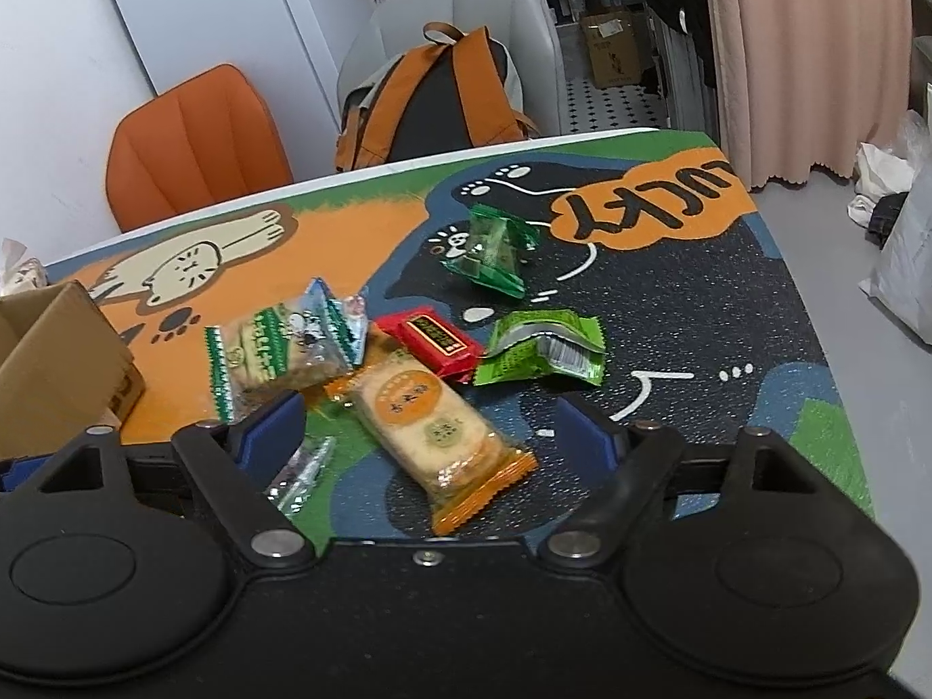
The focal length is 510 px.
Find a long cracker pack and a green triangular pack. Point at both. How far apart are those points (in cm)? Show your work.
Long cracker pack: at (434, 420), depth ≈ 20.5 cm
Green triangular pack: at (495, 251), depth ≈ 28.9 cm
Difference across the image ≈ 8.3 cm
Depth difference = 28.9 − 20.5 = 8.4 cm
Straight-line distance = √(difference across the image² + depth difference²) = √(8.3² + 8.4²) = 11.8 cm
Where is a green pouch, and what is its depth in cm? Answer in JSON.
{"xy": [542, 349], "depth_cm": 22.2}
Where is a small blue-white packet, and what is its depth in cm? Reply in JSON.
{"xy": [358, 317], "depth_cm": 27.9}
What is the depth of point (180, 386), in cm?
32.4
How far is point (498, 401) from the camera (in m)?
0.234
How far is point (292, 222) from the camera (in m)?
0.493
